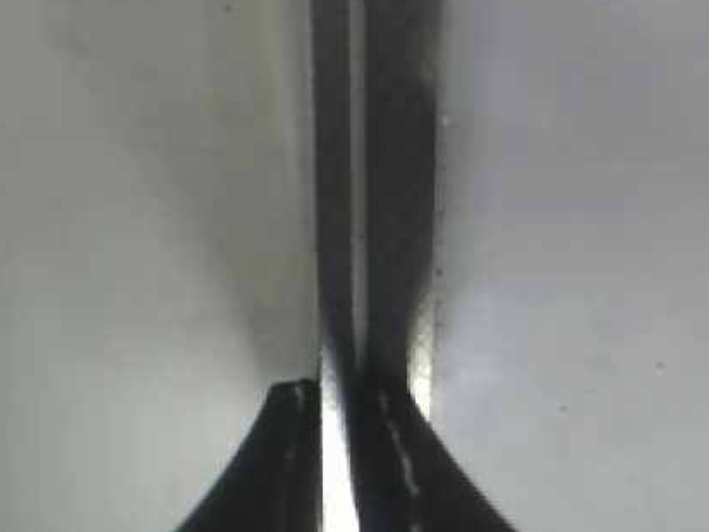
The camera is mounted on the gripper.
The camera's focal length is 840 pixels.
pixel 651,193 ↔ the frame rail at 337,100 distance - 45 millimeters
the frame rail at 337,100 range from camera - 109 millimeters
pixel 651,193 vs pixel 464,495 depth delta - 29 millimeters
